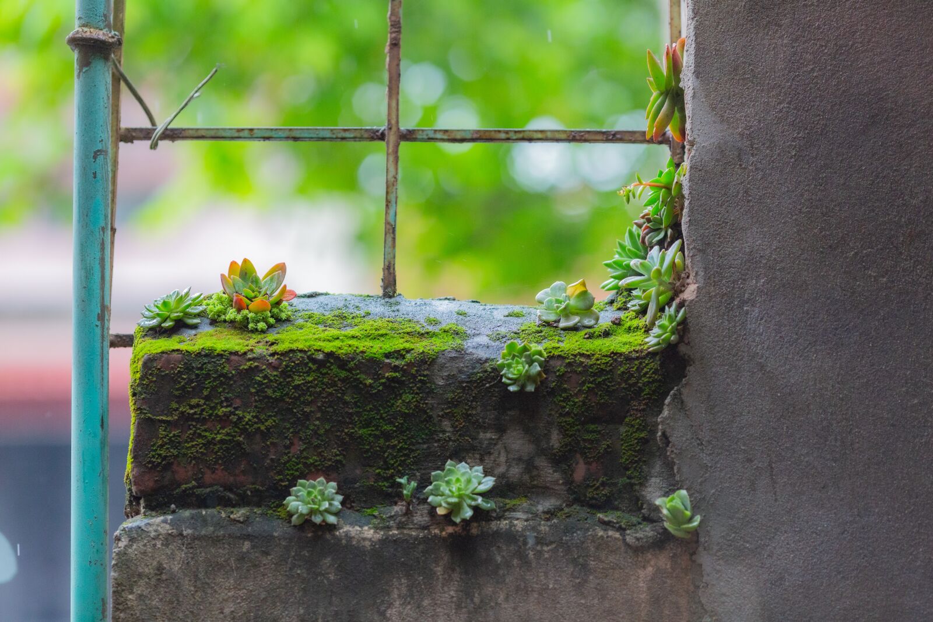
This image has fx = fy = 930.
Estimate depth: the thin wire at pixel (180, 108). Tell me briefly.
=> Depth: 0.410 m.
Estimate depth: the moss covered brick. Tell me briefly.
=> Depth: 0.365 m.
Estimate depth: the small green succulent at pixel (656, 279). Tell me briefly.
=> Depth: 0.372 m.
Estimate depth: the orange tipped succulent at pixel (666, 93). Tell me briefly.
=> Depth: 0.388 m.
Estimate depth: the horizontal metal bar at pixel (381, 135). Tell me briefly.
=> Depth: 0.427 m.
